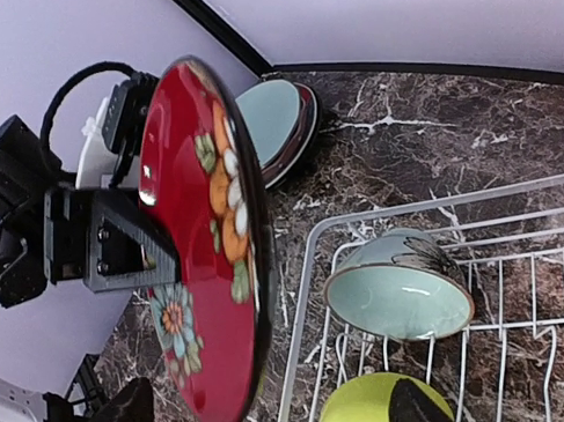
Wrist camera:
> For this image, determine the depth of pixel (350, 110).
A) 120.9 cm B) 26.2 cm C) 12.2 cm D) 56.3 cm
D) 56.3 cm
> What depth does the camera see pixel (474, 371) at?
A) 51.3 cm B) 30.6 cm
B) 30.6 cm
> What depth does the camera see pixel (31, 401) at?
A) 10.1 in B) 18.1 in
B) 18.1 in
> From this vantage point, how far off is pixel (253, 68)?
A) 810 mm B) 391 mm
A) 810 mm
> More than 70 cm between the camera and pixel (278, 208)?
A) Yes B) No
B) No
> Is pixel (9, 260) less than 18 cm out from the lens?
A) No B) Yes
A) No
